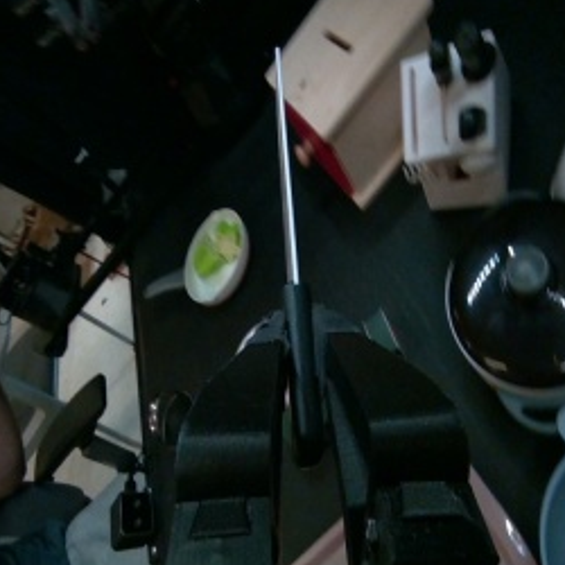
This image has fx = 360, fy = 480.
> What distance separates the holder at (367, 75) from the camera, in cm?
I'd say 36.5 cm.
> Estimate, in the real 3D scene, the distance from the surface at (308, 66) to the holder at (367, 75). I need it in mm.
91 mm or so.
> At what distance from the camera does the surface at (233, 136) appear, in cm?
69.1 cm, roughly.
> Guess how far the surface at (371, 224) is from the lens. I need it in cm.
Around 43.8 cm.
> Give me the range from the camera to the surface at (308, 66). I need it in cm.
About 42.7 cm from the camera.
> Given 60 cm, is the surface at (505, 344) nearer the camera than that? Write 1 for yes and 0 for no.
1
